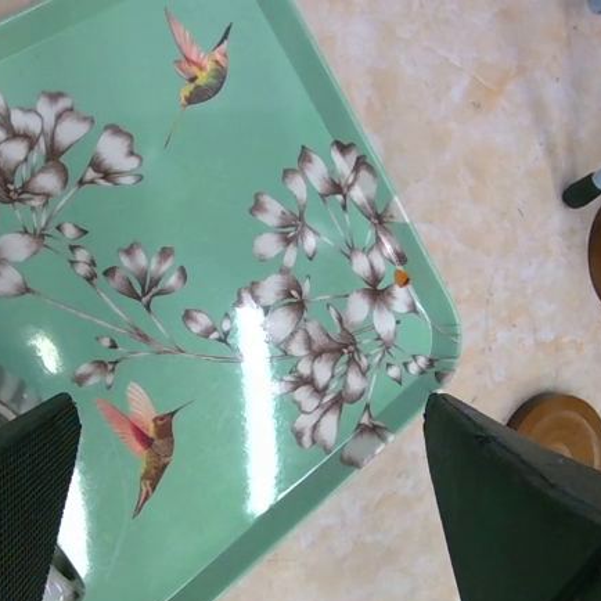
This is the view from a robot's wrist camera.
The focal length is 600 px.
Tell me the sideways offset of the floral tray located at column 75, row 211 relative to the end effector. Left 9.1 cm.
Robot self-check: advance 10 cm in gripper direction; still short of the floral tray? Yes.
